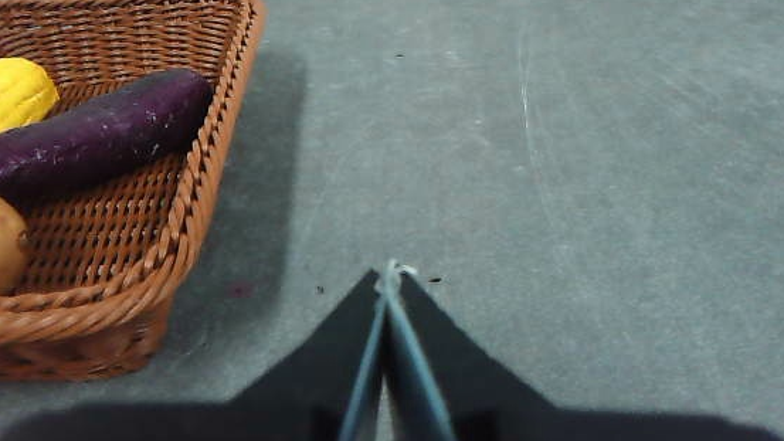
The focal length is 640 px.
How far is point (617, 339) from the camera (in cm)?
26.9
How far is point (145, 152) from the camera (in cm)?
33.3
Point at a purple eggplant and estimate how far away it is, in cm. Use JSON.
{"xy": [116, 132], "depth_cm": 31.8}
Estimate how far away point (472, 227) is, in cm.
32.8
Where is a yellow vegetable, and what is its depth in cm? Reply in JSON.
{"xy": [9, 94], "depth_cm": 34.3}
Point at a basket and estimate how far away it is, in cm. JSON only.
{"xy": [114, 246], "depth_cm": 30.4}
